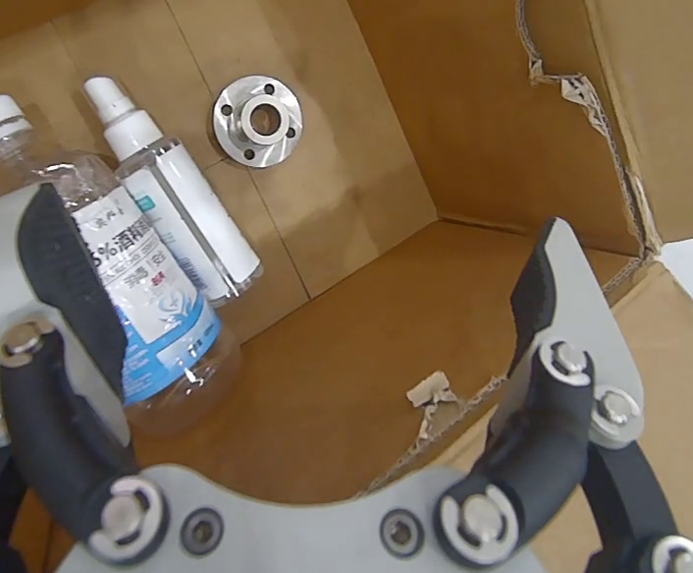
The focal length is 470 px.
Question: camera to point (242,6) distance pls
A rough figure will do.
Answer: roughly 10 inches

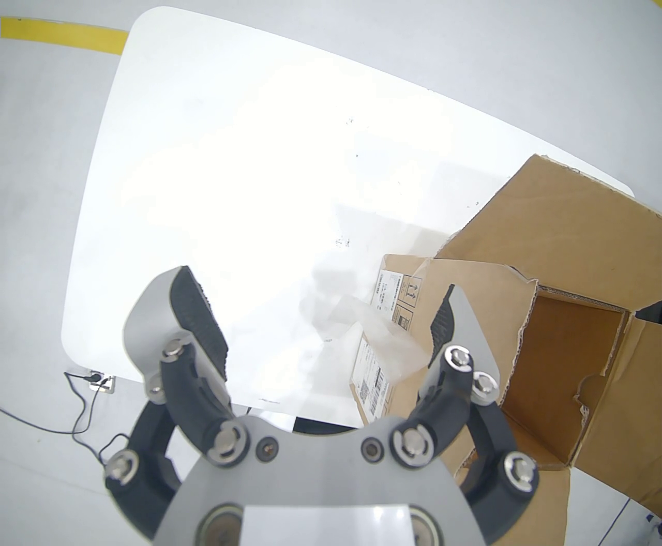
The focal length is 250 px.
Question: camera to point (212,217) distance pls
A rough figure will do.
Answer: roughly 15 inches

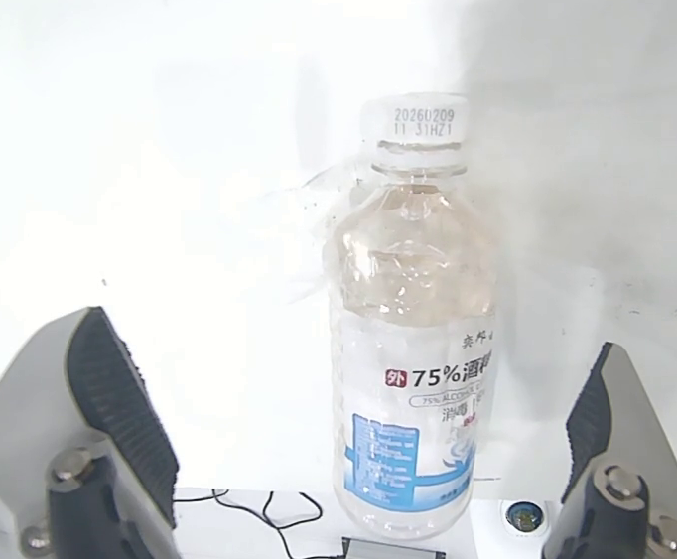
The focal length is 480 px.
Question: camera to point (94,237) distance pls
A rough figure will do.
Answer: roughly 10 inches

